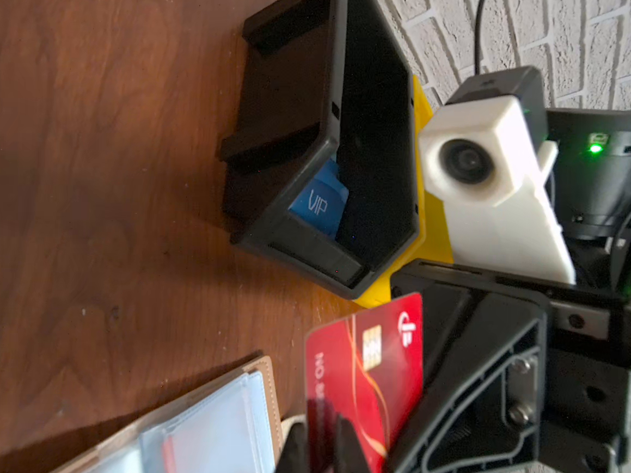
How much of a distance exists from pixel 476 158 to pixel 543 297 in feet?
0.201

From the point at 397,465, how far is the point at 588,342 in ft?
0.325

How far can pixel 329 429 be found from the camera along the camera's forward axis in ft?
0.302

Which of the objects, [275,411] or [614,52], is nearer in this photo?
[275,411]

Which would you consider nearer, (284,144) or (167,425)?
(167,425)

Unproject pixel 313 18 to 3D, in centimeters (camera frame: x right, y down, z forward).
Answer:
(-0.1, -12.3, 21.7)

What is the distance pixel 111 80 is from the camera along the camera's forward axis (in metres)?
0.168

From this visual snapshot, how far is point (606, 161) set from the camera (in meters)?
0.206

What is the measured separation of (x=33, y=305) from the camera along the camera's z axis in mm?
133

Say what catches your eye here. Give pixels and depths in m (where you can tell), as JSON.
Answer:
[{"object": "black bin", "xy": [289, 75]}, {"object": "blue card", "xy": [316, 209], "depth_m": 0.255}]

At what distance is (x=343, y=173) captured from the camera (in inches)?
11.88

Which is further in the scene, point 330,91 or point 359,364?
point 330,91

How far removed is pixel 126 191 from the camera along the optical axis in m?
0.167

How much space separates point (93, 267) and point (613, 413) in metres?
0.216

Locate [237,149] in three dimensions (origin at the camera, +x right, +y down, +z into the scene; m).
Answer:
(-0.043, -0.045, 0.204)

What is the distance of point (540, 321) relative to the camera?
138 mm

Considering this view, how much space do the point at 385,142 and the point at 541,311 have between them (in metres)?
0.176

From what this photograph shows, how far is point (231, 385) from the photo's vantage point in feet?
0.627
